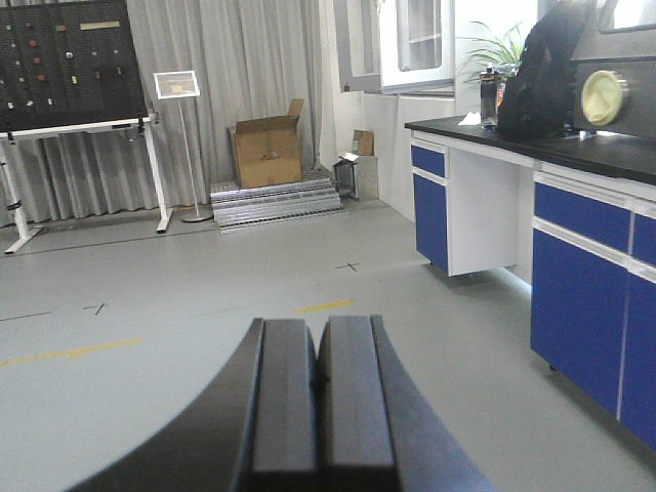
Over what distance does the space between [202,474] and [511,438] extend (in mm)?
1588

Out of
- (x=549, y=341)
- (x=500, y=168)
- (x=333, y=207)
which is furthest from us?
(x=333, y=207)

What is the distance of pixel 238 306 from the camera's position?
2416 mm

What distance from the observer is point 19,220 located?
3829mm

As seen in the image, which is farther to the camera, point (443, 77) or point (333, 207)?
point (333, 207)

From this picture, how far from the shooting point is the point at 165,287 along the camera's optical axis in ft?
8.96

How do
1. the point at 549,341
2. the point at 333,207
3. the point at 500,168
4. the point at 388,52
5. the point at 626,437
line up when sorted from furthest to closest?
1. the point at 333,207
2. the point at 388,52
3. the point at 500,168
4. the point at 549,341
5. the point at 626,437

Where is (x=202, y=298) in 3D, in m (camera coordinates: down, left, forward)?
(0.381, 0.574, 2.547)

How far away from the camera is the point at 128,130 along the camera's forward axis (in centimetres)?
387.0

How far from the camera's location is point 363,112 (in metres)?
4.29

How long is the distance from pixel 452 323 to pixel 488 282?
0.44 meters

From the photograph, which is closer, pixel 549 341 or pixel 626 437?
pixel 626 437

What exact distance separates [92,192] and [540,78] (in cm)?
373.0

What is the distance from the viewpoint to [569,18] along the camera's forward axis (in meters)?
1.51

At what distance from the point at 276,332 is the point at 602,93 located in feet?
5.29

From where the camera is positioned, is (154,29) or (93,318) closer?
(93,318)

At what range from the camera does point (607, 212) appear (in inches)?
50.16

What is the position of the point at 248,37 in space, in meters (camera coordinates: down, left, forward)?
(-1.558, 0.568, 4.247)

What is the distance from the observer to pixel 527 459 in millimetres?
1356

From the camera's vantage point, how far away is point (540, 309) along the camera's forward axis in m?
1.63

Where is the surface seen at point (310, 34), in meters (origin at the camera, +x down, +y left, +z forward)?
(-1.605, 0.054, 4.304)

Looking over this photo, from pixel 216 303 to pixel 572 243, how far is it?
1623 millimetres

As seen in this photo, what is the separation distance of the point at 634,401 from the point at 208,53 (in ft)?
12.76
